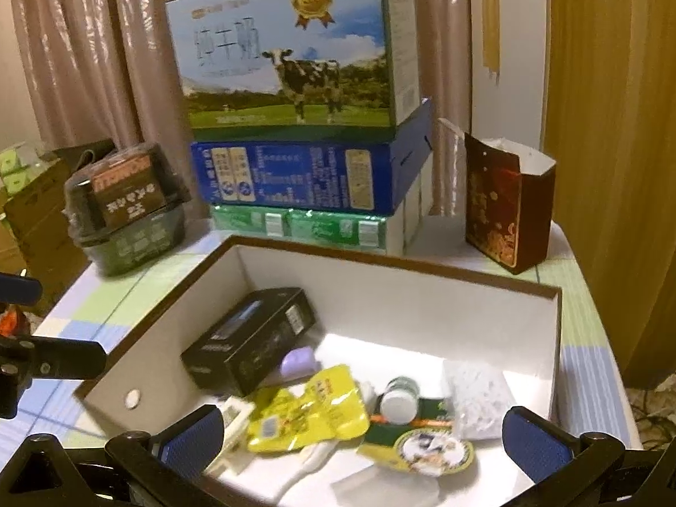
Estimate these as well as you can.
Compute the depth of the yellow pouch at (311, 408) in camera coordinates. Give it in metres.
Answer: 0.382
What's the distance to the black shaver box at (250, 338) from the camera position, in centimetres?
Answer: 39.0
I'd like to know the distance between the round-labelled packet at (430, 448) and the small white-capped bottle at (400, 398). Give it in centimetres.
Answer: 5.2
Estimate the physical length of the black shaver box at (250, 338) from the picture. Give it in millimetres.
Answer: 152
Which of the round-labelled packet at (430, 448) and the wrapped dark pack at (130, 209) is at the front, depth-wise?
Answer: round-labelled packet
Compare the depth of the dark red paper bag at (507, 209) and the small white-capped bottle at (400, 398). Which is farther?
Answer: dark red paper bag
